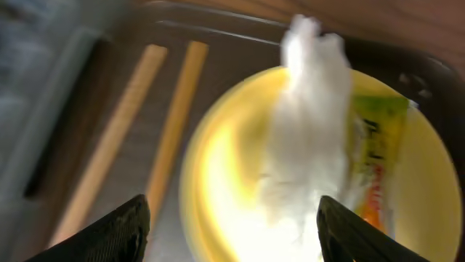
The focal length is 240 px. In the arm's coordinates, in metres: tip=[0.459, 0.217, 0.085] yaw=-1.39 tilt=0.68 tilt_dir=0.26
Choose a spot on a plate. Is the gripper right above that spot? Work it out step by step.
Plate: at (219, 190)
Going straight down, the gripper lands at: (237, 204)
Gap right in the image ≈ -0.013 m
Gap up in the image ≈ 0.010 m
Image right, in the arm's axes = (cos(yaw), sin(yaw)) = (cos(-1.39), sin(-1.39)) = (0.180, -0.984)
Image up, in the arm's axes = (-sin(yaw), cos(yaw)) = (0.984, 0.180)
Move = gap right × image right + gap up × image up = -0.013 × (0.180, -0.984) + 0.010 × (0.984, 0.180) = (0.007, 0.015) m
Target = tip + move = (0.459, 0.217) + (0.007, 0.015) = (0.466, 0.232) m
Distance to move = √(0.007² + 0.015²) = 0.017 m
Lined up (within 0.02 m)? 0.017 < 0.02, so yes
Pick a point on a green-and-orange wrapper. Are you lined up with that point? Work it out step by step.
Green-and-orange wrapper: at (378, 160)
Going straight down, the gripper lands at: (237, 204)
Gap right in the image ≈ 0.104 m
Gap up in the image ≈ 0.032 m
Image right, in the arm's axes = (cos(yaw), sin(yaw)) = (cos(-1.39), sin(-1.39)) = (0.180, -0.984)
Image up, in the arm's axes = (-sin(yaw), cos(yaw)) = (0.984, 0.180)
Move = gap right × image right + gap up × image up = 0.104 × (0.180, -0.984) + 0.032 × (0.984, 0.180) = (0.050, -0.097) m
Target = tip + move = (0.459, 0.217) + (0.050, -0.097) = (0.509, 0.120) m
Distance to move = √(0.050² + (-0.097)²) = 0.109 m
Lined up (within 0.02 m)? 0.109 ≥ 0.02, so no
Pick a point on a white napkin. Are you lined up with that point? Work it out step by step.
White napkin: at (305, 146)
Going straight down, the gripper lands at: (237, 204)
Gap right in the image ≈ 0.051 m
Gap up in the image ≈ 0.041 m
Image right, in the arm's axes = (cos(yaw), sin(yaw)) = (cos(-1.39), sin(-1.39)) = (0.180, -0.984)
Image up, in the arm's axes = (-sin(yaw), cos(yaw)) = (0.984, 0.180)
Move = gap right × image right + gap up × image up = 0.051 × (0.180, -0.984) + 0.041 × (0.984, 0.180) = (0.050, -0.043) m
Target = tip + move = (0.459, 0.217) + (0.050, -0.043) = (0.509, 0.174) m
Distance to move = √(0.050² + (-0.043)²) = 0.066 m
Lined up (within 0.02 m)? 0.066 ≥ 0.02, so no
